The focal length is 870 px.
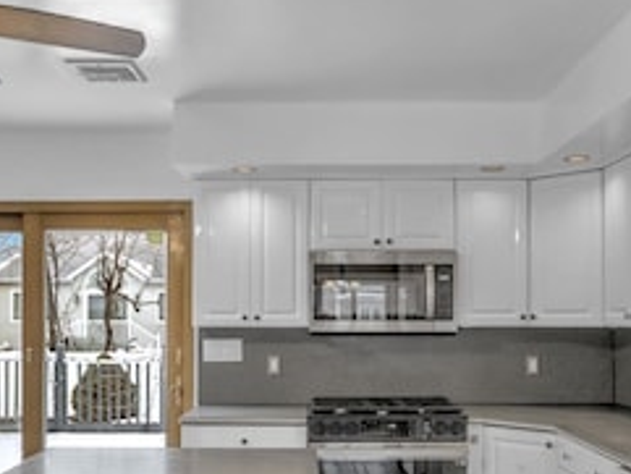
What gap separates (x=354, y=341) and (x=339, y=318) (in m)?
0.38

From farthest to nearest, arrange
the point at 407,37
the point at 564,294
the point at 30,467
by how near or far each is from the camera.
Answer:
the point at 564,294 > the point at 407,37 > the point at 30,467

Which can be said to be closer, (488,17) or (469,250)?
(488,17)

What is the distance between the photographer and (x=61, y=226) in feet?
17.1

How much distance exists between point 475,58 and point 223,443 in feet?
7.17

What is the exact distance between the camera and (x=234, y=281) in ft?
15.3

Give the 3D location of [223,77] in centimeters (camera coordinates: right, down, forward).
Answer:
(-41, -70, 399)

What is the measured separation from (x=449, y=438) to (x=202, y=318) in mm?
1466

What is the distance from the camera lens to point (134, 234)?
5.21m

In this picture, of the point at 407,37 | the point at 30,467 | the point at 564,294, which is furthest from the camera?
the point at 564,294

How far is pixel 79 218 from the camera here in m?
5.19

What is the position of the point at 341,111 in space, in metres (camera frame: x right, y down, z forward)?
(0.14, -0.62, 4.45)

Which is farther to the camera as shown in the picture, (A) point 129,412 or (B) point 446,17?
(A) point 129,412

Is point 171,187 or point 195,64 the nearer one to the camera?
point 195,64

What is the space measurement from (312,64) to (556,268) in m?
1.73

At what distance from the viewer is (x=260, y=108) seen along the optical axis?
14.6ft

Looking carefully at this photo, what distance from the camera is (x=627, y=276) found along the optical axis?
4.03m

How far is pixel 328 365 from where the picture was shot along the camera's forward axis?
4915 mm

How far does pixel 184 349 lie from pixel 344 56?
2.16 meters

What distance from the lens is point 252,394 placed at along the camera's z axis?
496 cm

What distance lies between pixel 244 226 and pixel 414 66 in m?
1.37

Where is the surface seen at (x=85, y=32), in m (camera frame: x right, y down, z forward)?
(-0.58, -0.51, 2.28)

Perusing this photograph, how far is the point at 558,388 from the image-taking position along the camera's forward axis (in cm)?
485
